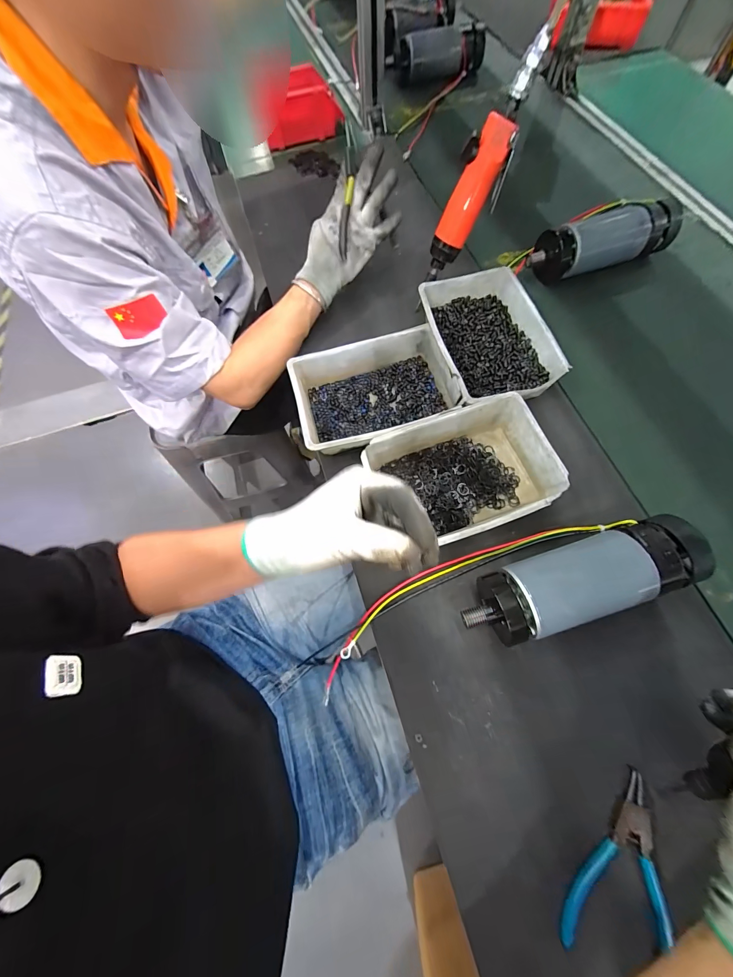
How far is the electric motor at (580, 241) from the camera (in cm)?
53.6
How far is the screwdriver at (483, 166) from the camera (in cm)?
42.5
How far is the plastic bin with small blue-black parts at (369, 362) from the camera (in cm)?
45.2
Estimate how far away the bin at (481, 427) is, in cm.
40.2
